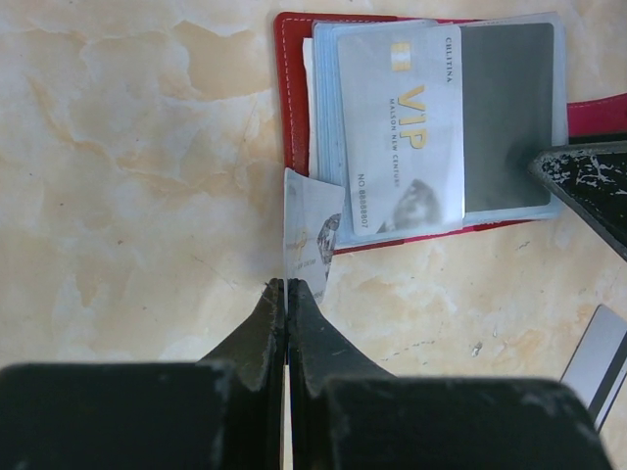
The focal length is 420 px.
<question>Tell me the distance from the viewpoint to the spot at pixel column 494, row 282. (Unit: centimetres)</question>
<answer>24.2 centimetres</answer>
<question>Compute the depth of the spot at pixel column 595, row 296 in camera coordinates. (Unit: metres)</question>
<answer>0.278 metres</answer>
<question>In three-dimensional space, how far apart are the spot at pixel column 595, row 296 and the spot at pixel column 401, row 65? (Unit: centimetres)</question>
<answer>20.4 centimetres</answer>
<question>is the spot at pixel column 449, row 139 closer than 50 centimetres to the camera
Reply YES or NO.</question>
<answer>YES</answer>
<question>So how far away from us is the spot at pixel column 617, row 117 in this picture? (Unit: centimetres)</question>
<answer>22.0 centimetres</answer>
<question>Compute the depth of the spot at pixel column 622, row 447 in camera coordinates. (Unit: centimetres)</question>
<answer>31.2 centimetres</answer>
